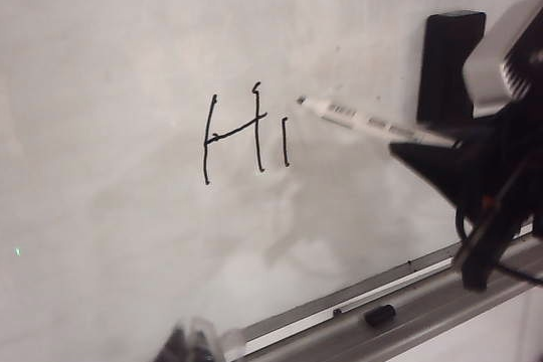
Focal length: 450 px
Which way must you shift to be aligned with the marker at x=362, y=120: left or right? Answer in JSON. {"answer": "right"}
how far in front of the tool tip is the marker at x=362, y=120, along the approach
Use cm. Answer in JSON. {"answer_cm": 24.4}
